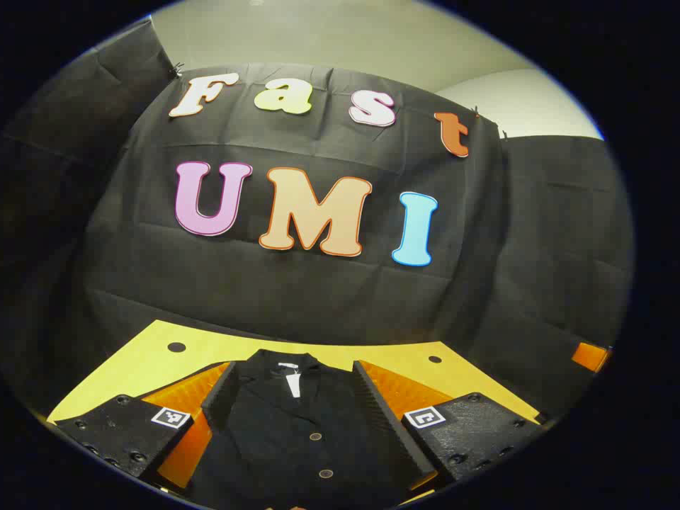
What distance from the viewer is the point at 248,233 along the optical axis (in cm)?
66.7

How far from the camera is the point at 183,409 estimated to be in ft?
0.188

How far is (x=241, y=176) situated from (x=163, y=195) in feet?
1.031

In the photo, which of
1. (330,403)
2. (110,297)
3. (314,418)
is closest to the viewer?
(314,418)

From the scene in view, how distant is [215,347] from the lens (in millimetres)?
490

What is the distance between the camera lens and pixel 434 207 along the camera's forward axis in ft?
2.511

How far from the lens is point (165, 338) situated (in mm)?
425

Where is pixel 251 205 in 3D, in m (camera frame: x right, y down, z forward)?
(-0.278, -0.181, 0.657)

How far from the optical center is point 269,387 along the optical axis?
41.2cm

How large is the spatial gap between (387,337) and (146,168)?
3.860ft

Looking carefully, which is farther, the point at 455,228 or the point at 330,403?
the point at 455,228

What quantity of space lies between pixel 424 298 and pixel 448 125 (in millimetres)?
787

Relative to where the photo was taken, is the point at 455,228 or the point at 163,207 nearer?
the point at 163,207

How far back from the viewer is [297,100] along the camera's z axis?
66.1cm

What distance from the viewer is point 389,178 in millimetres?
731

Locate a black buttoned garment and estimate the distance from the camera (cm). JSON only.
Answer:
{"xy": [298, 418], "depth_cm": 33.0}

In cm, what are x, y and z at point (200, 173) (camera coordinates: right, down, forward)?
(-46.8, -33.0, 61.5)

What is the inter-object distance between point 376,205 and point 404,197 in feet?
0.375

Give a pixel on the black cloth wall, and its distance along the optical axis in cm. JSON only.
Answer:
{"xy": [298, 283], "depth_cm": 70.7}

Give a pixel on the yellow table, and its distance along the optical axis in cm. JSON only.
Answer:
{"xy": [142, 365], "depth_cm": 28.9}
